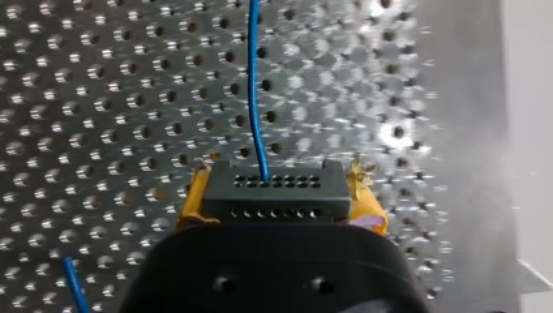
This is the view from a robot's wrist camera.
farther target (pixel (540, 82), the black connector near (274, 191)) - pixel (540, 82)
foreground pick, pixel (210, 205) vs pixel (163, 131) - pixel (210, 205)
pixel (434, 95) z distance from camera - 24.9 cm
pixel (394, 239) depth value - 26.1 cm
